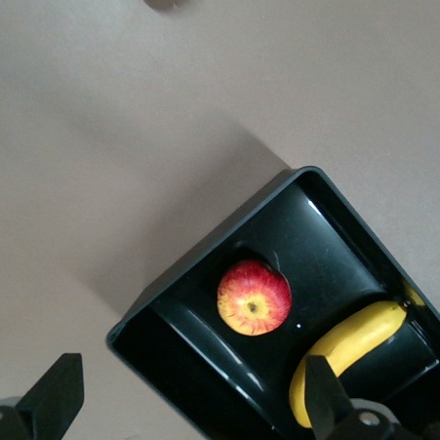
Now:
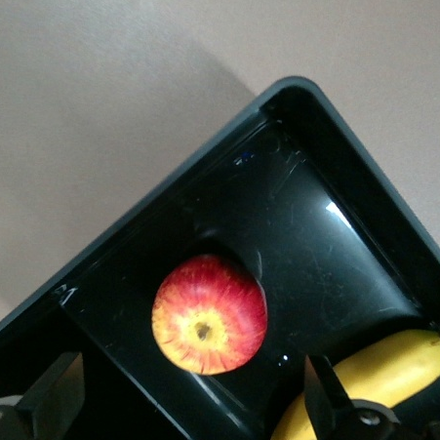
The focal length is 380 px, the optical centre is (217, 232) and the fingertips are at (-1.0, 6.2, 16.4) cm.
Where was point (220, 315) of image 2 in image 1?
[264, 296]
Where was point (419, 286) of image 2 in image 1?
[384, 273]
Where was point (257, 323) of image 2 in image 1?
[286, 301]
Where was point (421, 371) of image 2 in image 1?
[387, 326]
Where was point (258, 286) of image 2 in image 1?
[283, 278]
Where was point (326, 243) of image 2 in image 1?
[323, 247]
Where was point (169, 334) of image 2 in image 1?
[232, 310]
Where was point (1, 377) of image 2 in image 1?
[128, 344]
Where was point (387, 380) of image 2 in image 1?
[366, 333]
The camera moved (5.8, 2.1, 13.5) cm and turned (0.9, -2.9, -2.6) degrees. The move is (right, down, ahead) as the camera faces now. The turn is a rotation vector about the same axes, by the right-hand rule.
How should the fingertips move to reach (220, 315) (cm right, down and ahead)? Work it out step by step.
In image 1: (264, 296)
Lens distortion: small
Without the rotation = (264, 296) rotated by (-0.9, 2.9, 2.6) degrees = (281, 305)
Parallax in x = 281 - 220 = 61 px
Pixels from centre = 281 - 217 = 64 px
Depth = (focal length * move right - pixels from centre * move ahead) / parallax = (380 * 5.8 - 64 * 13.5) / 61 = (2204 - 864) / 61 = 1340 / 61 = 22.0 cm
Right of the camera = (x - centre x) * depth / focal length = (220 - 217) * 22.0 / 380 = 0.2 cm
Down from the camera = (y - centre y) * depth / focal length = (315 - 232) * 22.0 / 380 = 4.8 cm
Offset = (right, down, depth) - fingertips = (0.2, 4.8, 22.0) - (-1.0, 6.2, 16.4) = (1.2, -1.4, 5.6) cm
Is that point where the fingertips would close? no
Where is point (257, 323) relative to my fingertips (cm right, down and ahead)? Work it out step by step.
In image 1: (286, 301)
Lens distortion: small
Without the rotation = (286, 301) rotated by (-0.9, 2.9, 2.6) degrees = (303, 311)
Parallax in x = 303 - 257 = 46 px
Pixels from centre = 303 - 217 = 86 px
Depth = (focal length * move right - pixels from centre * move ahead) / parallax = (380 * 5.8 - 86 * 13.5) / 46 = (2204 - 1161) / 46 = 1043 / 46 = 22.7 cm
Right of the camera = (x - centre x) * depth / focal length = (257 - 217) * 22.7 / 380 = 2.4 cm
Down from the camera = (y - centre y) * depth / focal length = (323 - 232) * 22.7 / 380 = 5.4 cm
Offset = (right, down, depth) - fingertips = (2.4, 5.4, 22.7) - (-1.0, 6.2, 16.4) = (3.4, -0.8, 6.3) cm
Is that point where the fingertips would close? no
